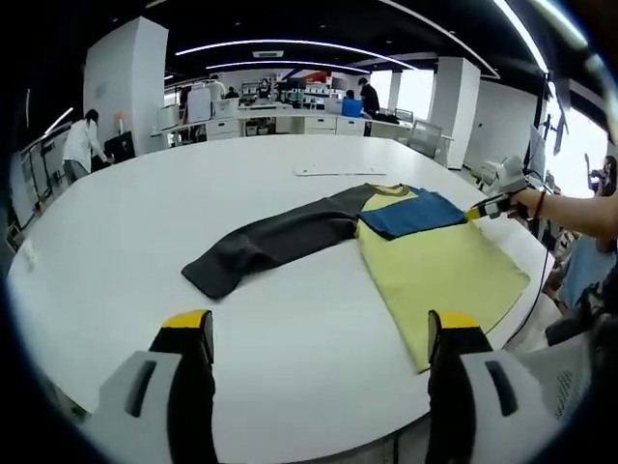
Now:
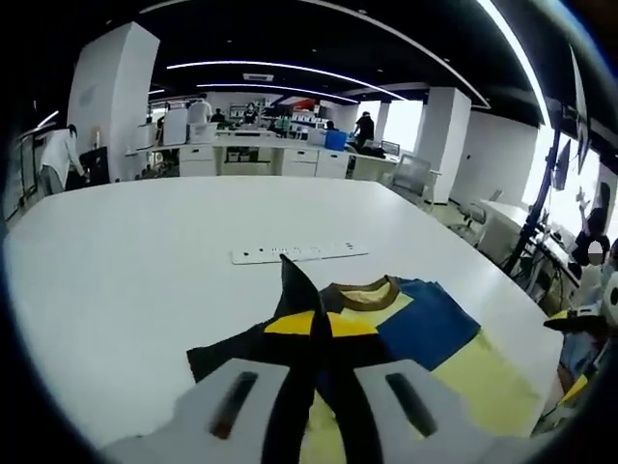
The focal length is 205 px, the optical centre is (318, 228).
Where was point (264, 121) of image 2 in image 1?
[277, 95]
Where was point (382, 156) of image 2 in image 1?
[396, 122]
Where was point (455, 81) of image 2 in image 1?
[462, 52]
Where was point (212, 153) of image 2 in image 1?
[237, 125]
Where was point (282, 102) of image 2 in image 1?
[294, 76]
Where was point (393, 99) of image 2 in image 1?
[404, 68]
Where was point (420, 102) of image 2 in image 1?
[431, 71]
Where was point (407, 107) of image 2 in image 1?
[419, 76]
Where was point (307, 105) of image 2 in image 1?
[319, 78]
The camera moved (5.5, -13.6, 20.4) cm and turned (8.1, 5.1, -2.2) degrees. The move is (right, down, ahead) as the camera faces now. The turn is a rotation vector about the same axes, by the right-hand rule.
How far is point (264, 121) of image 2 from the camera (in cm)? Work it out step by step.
Match in image 1: (277, 95)
Lens distortion: too large to triangulate
Estimated depth: about 494.6 cm
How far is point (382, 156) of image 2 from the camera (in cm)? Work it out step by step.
Match in image 1: (396, 122)
Lens distortion: too large to triangulate
Estimated depth: about 269.4 cm
